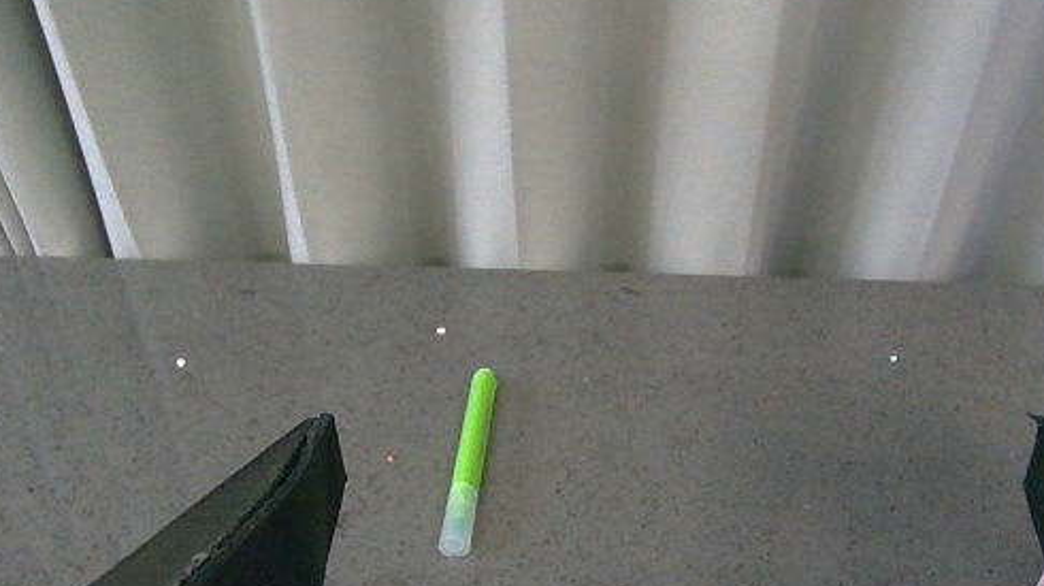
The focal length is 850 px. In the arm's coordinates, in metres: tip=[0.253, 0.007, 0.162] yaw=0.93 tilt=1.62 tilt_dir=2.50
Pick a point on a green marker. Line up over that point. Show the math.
Green marker: at (459, 523)
Going straight down, the gripper lands: below the picture
Gap right in the picture ≈ -0.072 m
Gap up in the picture ≈ 0.249 m
Picture right, in the arm's axes = (cos(yaw), sin(yaw)) = (cos(0.93), sin(0.93)) = (0.598, 0.802)
Picture up, in the arm's axes = (-sin(yaw), cos(yaw)) = (-0.802, 0.598)
Move = gap right × picture right + gap up × picture up = -0.072 × (0.598, 0.802) + 0.249 × (-0.802, 0.598) = (-0.243, 0.091) m
Goal = tip + move = (0.253, 0.007) + (-0.243, 0.091) = (0.010, 0.098) m
Distance to move = √((-0.243)² + 0.091²) = 0.259 m
Lined up already (within 0.02 m)? 0.259 ≥ 0.02, so no
